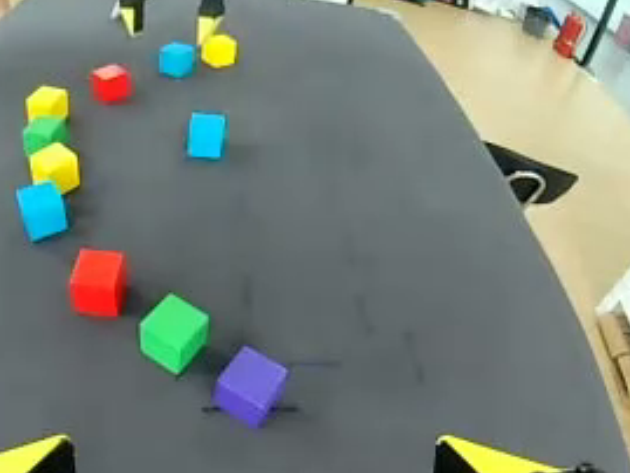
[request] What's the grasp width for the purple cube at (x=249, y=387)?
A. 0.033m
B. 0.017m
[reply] A
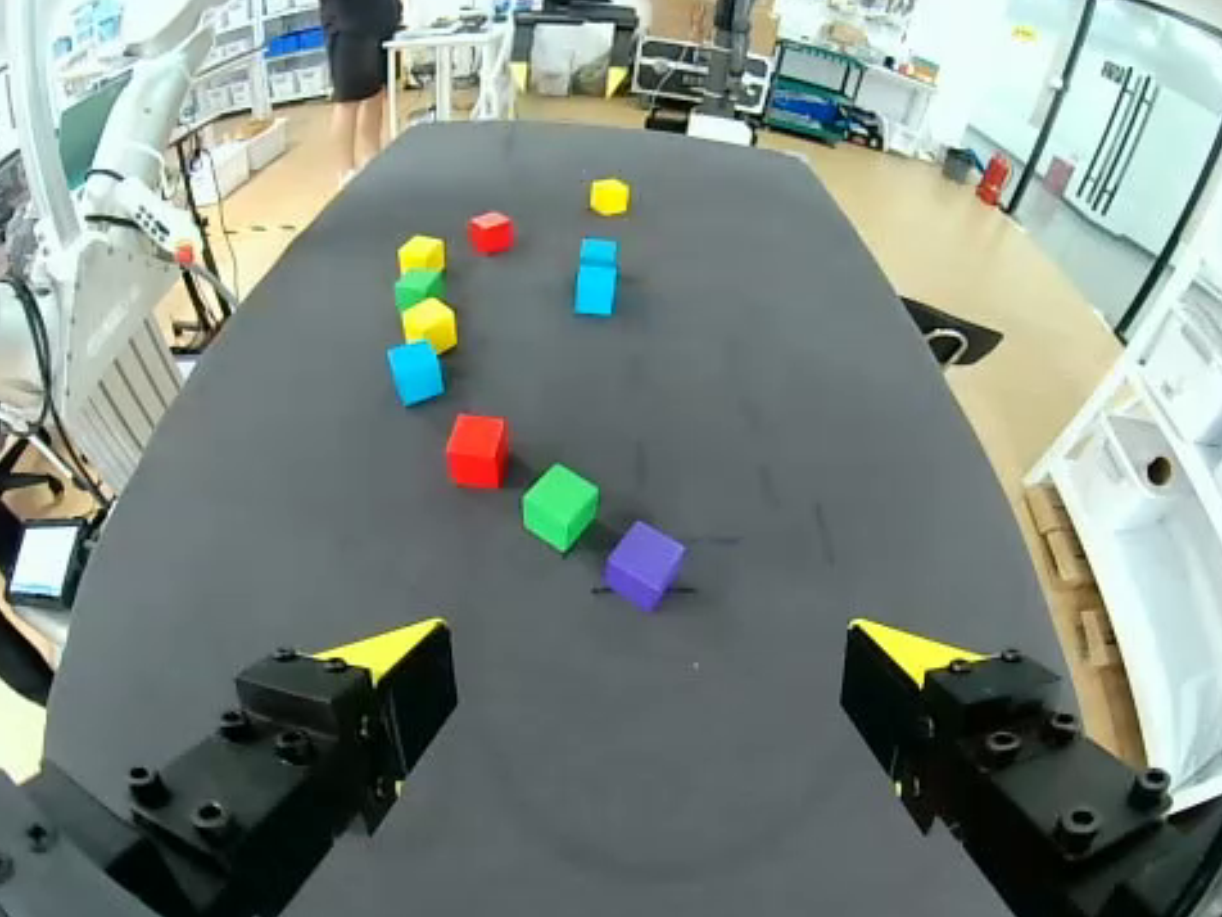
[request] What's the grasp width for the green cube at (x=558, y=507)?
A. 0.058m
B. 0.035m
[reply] B
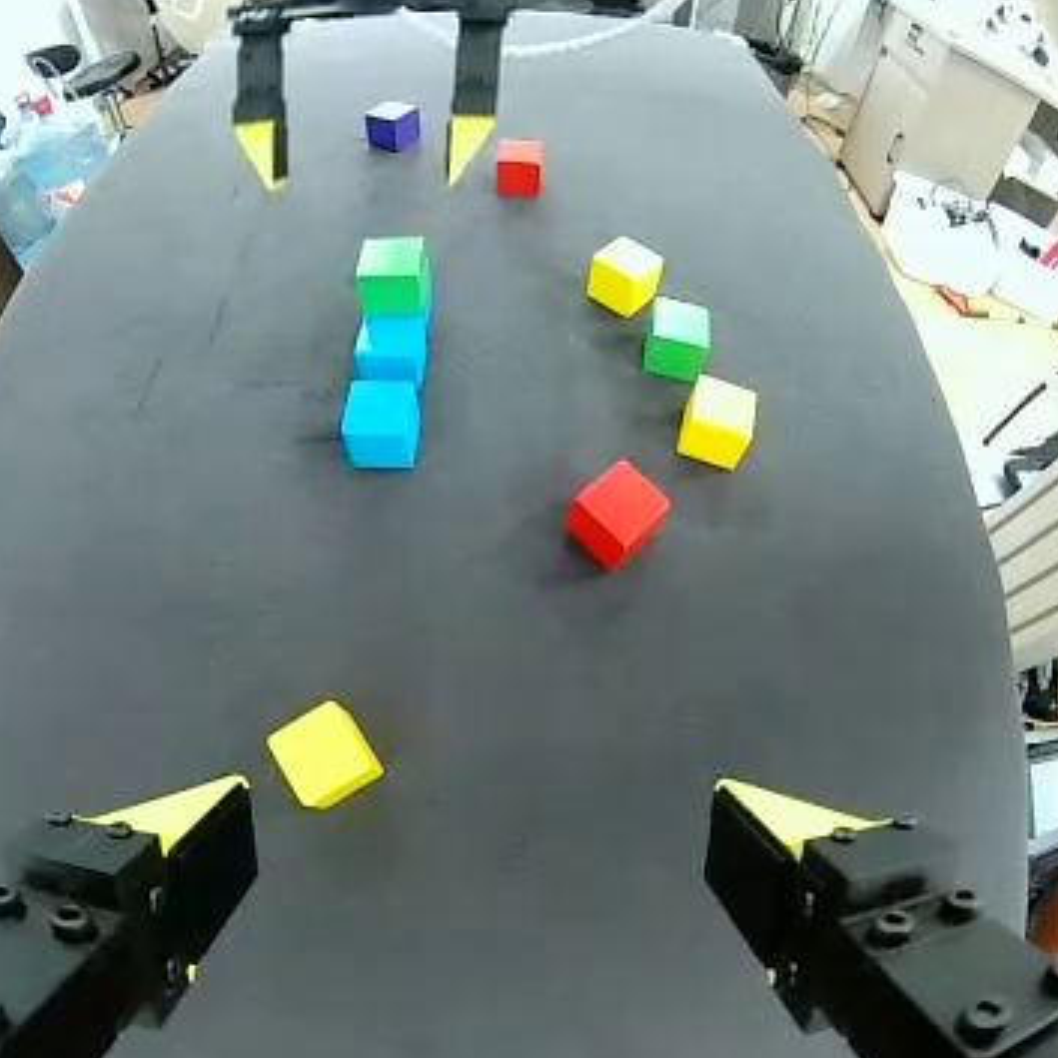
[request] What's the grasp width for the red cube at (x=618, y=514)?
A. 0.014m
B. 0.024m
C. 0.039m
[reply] C
